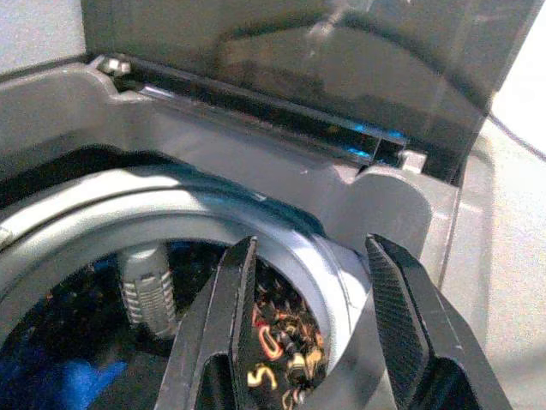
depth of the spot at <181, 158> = 390 millimeters
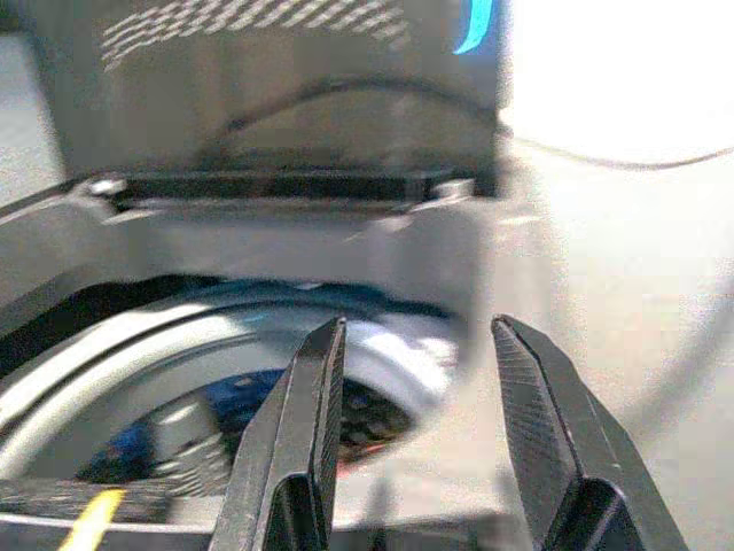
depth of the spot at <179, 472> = 545 millimeters
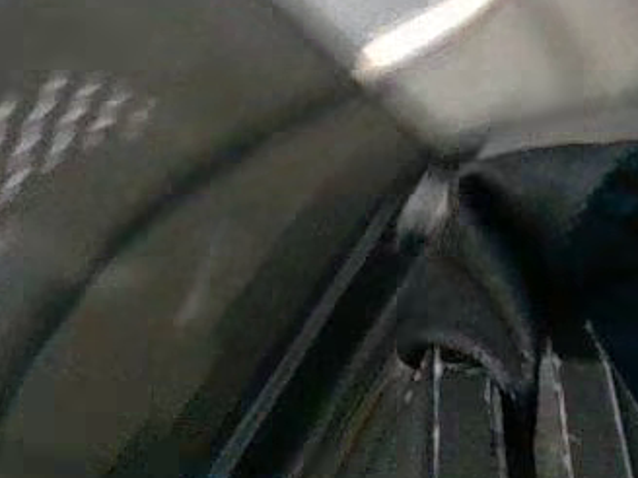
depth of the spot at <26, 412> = 266 millimeters
